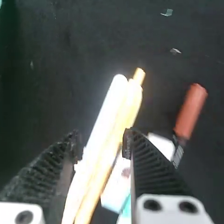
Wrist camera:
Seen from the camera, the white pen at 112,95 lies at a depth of 17 centimetres.
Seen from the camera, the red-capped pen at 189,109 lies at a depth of 18 centimetres.
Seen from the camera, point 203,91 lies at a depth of 18 centimetres.
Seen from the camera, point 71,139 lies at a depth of 12 centimetres.
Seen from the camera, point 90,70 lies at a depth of 17 centimetres.
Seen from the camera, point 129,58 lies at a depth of 17 centimetres.
